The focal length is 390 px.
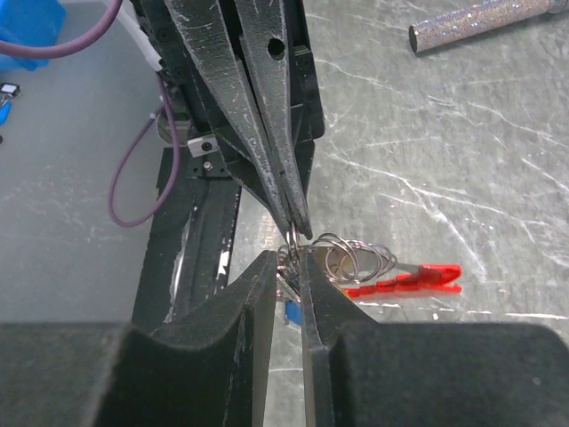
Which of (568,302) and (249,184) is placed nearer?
(249,184)

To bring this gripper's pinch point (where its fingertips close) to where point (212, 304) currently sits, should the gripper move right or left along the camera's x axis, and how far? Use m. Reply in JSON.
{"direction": "left", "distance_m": 0.017}

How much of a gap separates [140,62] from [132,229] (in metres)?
0.29

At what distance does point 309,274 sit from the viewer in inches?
4.51

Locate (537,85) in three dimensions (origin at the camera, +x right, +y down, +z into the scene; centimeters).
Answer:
(34.3, -17.3, 50.3)

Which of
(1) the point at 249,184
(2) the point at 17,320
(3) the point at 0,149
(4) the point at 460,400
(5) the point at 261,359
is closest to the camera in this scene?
(4) the point at 460,400

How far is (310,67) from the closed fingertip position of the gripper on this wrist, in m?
0.11

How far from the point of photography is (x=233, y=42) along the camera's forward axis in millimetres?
169

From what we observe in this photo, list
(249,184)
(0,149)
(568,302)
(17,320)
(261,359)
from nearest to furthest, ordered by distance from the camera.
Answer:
1. (261,359)
2. (249,184)
3. (568,302)
4. (17,320)
5. (0,149)

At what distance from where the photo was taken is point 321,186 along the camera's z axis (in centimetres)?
51.8

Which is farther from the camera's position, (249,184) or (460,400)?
(249,184)

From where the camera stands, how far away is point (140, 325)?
49.9cm

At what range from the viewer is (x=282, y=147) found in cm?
16.0

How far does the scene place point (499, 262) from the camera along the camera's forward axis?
44.1 cm

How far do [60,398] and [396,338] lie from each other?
0.089 feet

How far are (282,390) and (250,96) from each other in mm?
377

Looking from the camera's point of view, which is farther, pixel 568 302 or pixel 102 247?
pixel 102 247

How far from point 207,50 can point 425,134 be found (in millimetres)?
415

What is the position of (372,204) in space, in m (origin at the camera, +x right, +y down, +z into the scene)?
(0.115, -0.012, 0.495)

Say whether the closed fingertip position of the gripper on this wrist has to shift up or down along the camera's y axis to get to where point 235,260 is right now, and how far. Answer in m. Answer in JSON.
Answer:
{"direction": "down", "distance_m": 0.043}

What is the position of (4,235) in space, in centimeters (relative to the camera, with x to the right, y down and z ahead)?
(-41.9, 3.3, 59.2)

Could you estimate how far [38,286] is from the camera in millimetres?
551

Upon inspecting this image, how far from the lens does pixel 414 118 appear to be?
52.4 cm

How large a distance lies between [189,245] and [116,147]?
0.697 feet

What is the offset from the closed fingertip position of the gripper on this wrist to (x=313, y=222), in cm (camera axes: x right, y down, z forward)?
(3.7, -0.6, 35.4)

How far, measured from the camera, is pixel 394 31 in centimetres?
57.8

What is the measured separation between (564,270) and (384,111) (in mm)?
297
